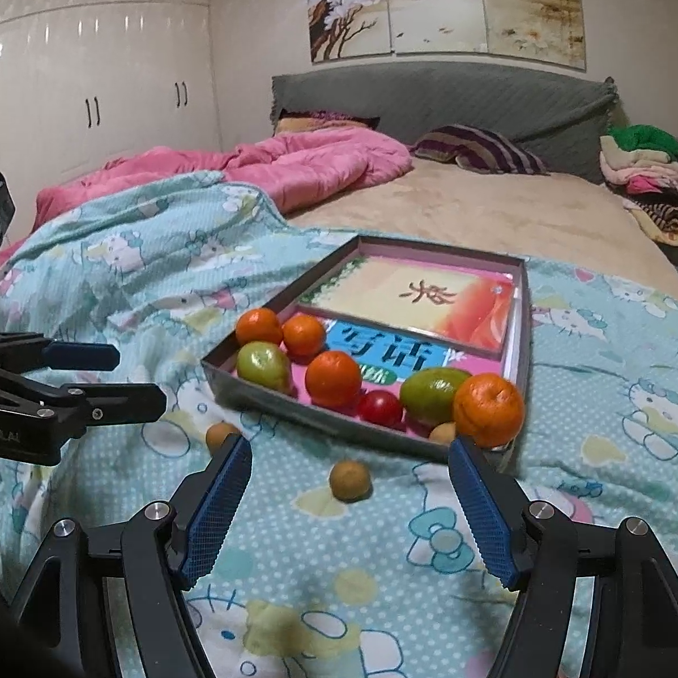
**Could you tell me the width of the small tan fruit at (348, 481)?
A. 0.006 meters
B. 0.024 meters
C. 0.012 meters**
B. 0.024 meters

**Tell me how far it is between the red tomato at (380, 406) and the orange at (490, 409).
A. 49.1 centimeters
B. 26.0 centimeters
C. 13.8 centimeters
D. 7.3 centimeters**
D. 7.3 centimeters

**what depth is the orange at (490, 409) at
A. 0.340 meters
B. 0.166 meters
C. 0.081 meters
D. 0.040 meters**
B. 0.166 meters

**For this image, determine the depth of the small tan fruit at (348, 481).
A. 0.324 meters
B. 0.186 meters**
B. 0.186 meters

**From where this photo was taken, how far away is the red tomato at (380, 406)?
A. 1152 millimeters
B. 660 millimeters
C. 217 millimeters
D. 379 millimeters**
C. 217 millimeters

